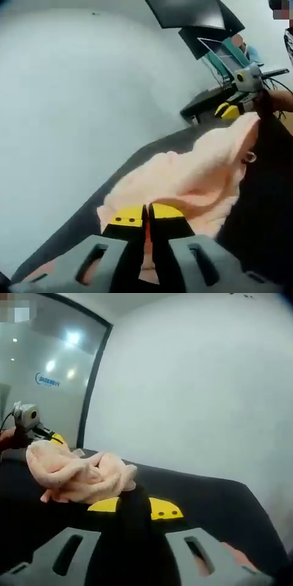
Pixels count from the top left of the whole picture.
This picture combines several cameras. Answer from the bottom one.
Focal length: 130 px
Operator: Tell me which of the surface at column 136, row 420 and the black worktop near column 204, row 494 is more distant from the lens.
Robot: The surface at column 136, row 420, it's more distant.
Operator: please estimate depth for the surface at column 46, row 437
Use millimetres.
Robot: The surface at column 46, row 437 sits about 281 millimetres away.
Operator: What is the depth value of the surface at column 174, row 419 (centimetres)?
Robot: The camera is 67.0 centimetres from the surface at column 174, row 419.
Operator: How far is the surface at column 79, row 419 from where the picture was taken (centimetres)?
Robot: About 110.2 centimetres from the camera.
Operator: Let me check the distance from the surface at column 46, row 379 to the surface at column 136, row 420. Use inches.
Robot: Around 33.5 inches, point to point.
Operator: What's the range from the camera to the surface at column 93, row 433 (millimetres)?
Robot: Depth: 1039 millimetres.
